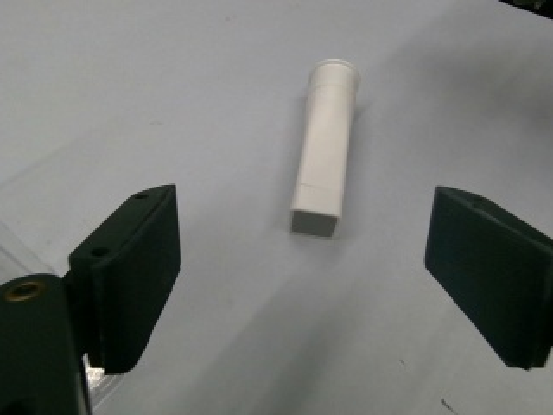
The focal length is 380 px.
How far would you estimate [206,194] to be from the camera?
16.9cm

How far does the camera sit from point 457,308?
144 millimetres

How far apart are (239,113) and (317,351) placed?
4.94 inches

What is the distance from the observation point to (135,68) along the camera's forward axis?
0.216m

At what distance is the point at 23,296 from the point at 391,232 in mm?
135

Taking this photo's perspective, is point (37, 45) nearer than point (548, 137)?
No

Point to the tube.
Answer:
(324,165)

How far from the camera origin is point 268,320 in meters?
0.139

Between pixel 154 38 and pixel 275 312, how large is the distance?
187mm

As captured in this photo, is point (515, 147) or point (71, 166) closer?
point (71, 166)

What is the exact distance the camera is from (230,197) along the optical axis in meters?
0.169

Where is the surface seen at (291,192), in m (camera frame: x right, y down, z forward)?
(0.007, -0.007, 0.172)

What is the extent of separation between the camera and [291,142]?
0.622ft

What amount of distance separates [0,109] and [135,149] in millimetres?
77

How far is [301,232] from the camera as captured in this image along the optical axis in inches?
6.27

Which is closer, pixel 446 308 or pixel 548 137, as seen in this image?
pixel 446 308

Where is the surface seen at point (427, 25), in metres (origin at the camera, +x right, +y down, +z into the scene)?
(0.106, -0.128, 0.260)

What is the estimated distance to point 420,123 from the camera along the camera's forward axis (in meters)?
0.203
